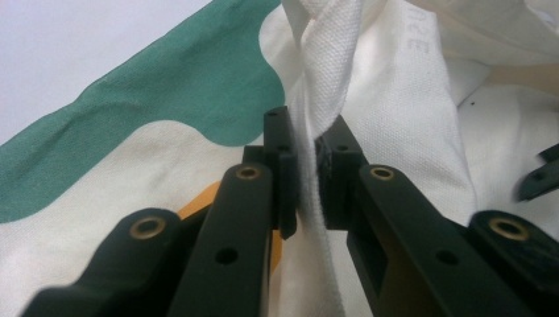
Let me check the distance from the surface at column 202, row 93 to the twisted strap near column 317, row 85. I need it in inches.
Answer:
Straight line: 4.5 inches.
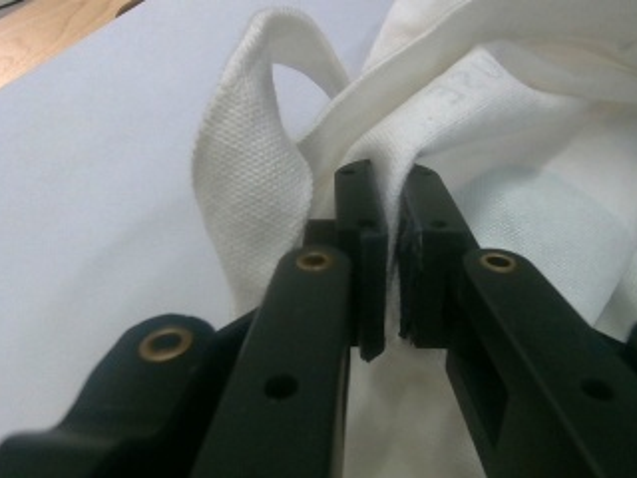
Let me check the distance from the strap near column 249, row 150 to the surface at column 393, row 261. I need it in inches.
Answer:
Straight line: 1.7 inches.
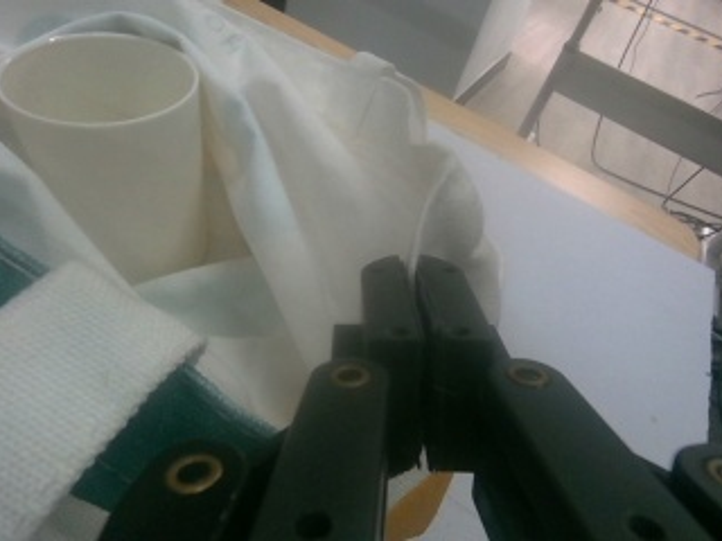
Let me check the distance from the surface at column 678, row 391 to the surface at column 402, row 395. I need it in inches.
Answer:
Straight line: 11.6 inches.
